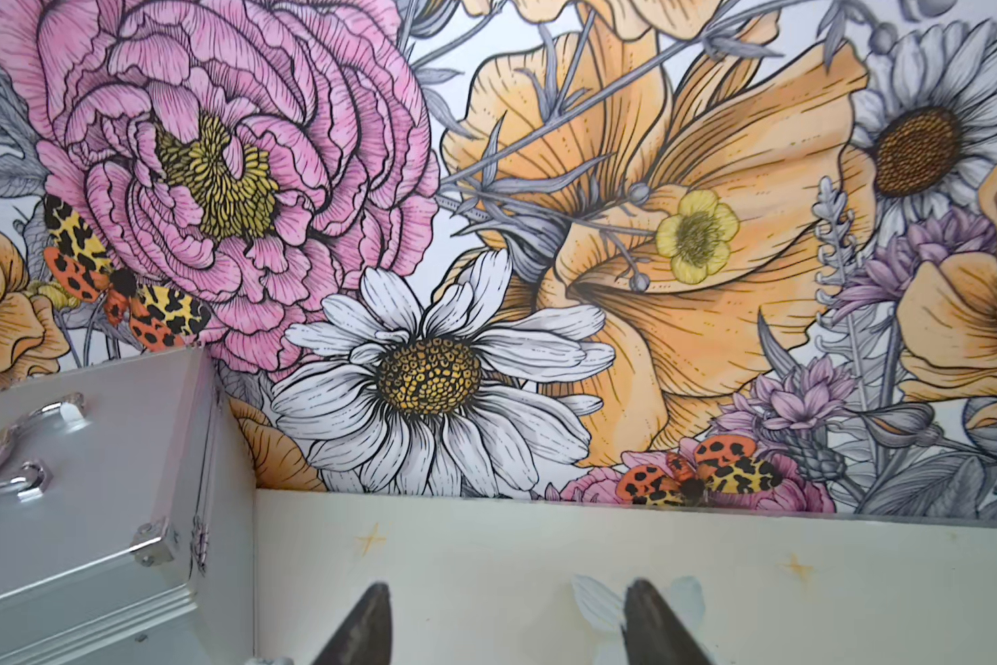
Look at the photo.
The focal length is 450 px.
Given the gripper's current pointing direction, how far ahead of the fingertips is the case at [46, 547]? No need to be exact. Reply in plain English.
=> Counting only the direction the gripper points, the case at [46, 547] is ahead of the jaw tips by 0.10 m.
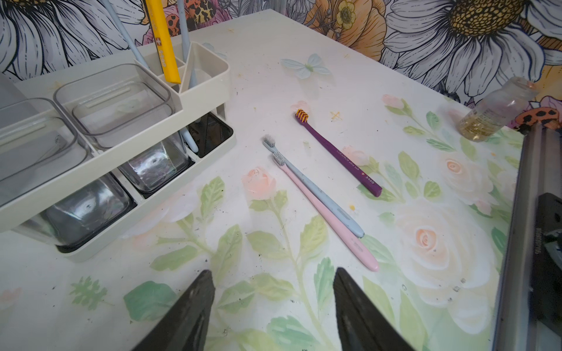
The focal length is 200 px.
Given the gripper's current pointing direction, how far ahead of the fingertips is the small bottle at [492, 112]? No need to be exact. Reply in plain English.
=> Counting only the direction the gripper points, the small bottle at [492, 112] is ahead of the jaw tips by 0.27 m.
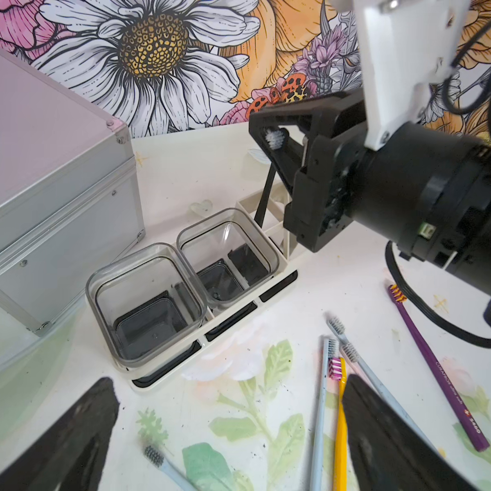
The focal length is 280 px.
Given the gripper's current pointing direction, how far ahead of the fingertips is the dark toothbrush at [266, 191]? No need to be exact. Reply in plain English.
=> Counting only the direction the gripper points, the dark toothbrush at [266, 191] is ahead of the jaw tips by 0.20 m.
